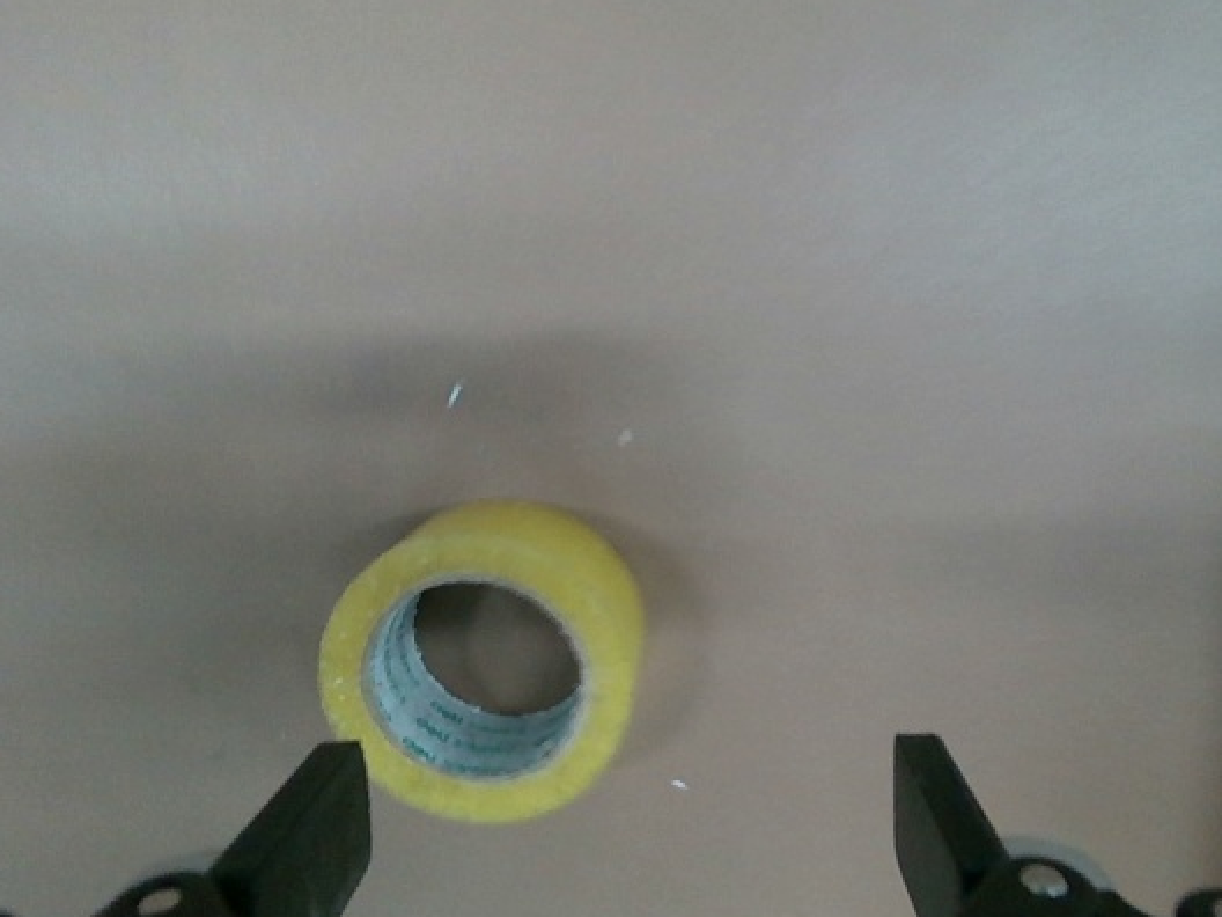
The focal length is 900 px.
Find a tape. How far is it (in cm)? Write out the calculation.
Pixel: (461, 760)
Edges: (320, 662), (637, 662)
Apparent span = 637 - 320 = 317 px
Physical span: about 11.1 cm
Depth = focal length * physical span / apparent span = 900 * 11.1 / 317 = 31.5 cm
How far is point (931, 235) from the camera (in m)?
0.32
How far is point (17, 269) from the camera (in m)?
0.34
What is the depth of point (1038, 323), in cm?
32.5
